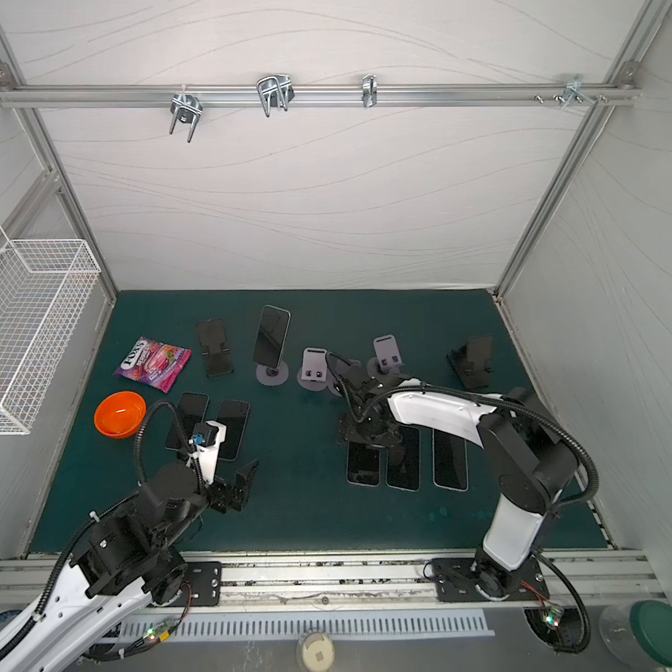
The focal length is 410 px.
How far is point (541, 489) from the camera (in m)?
0.480
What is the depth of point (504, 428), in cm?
49.6
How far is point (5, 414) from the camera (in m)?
0.556
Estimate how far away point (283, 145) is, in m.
0.927
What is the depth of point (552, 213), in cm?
104.3
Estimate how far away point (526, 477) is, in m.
0.485
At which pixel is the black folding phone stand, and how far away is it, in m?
(218, 346), 1.044 m
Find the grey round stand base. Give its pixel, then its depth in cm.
(268, 375), 105.4 cm
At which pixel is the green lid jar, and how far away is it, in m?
(647, 634), 0.619 m
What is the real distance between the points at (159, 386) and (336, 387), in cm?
46.7
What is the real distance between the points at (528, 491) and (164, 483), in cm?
45.6
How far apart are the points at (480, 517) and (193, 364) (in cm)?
74.8
